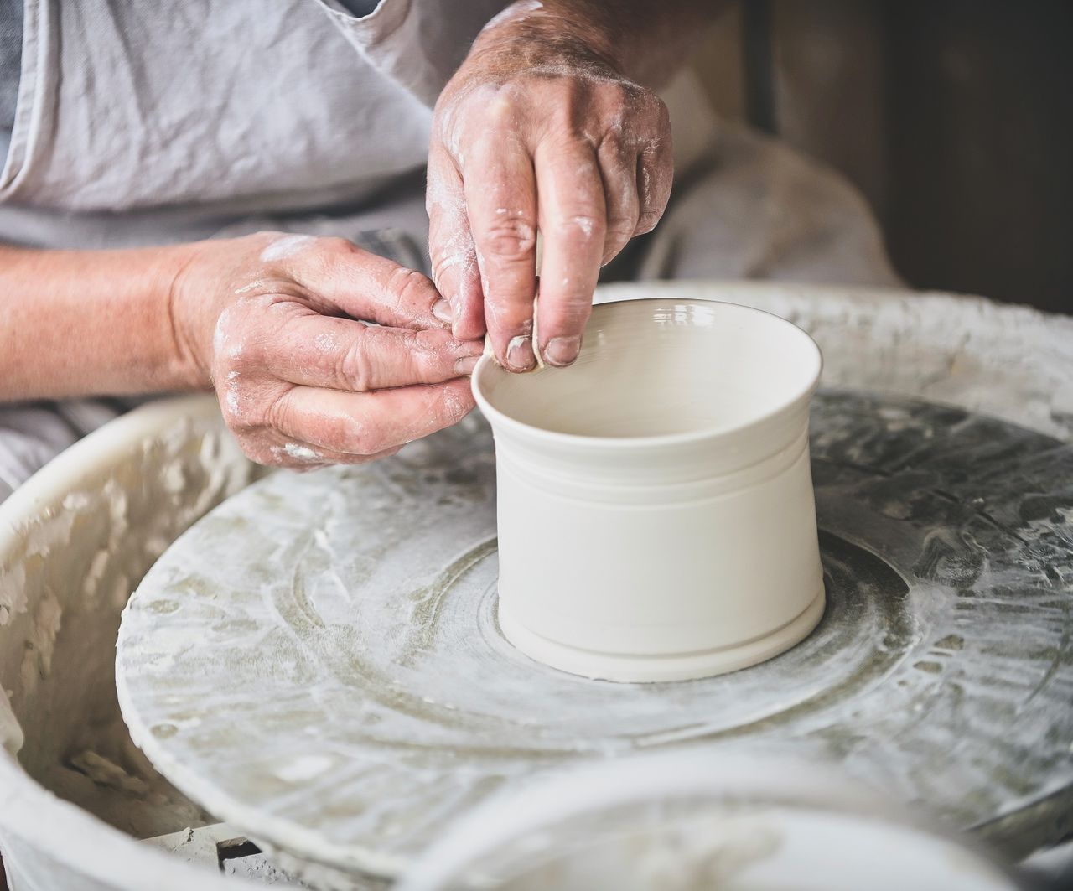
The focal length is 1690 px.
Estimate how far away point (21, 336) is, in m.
0.83
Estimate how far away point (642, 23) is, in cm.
89.7
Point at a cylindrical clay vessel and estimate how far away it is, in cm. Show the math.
Location: (657, 495)
Endpoints: (621, 679), (696, 302)
Apparent span = √((696 - 621)² + (679 - 302)²) = 384 px
Real span ≈ 14.4 cm
Distance from the camera = focal length × real span / apparent span = 1690 × 14.4 / 384 = 63.4 cm
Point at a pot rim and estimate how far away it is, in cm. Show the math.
Location: (660, 438)
Endpoints: (486, 416), (821, 370)
Apparent span = √((821 - 486)² + (416 - 370)²) = 338 px
Real span ≈ 12.1 cm
Distance from the camera = focal length × real span / apparent span = 1690 × 12.1 / 338 = 60.5 cm
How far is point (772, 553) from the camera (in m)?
0.63
